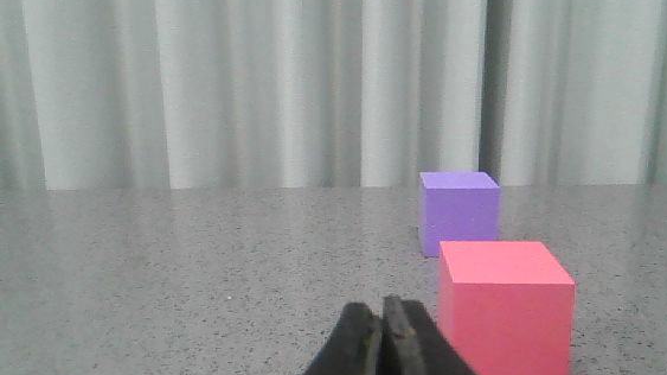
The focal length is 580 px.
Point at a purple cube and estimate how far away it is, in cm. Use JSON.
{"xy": [459, 203], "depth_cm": 47.6}
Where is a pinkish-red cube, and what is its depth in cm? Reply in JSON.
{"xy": [506, 292], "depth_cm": 28.6}
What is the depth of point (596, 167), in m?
0.75
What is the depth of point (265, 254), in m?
0.49
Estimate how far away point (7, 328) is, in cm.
36.9
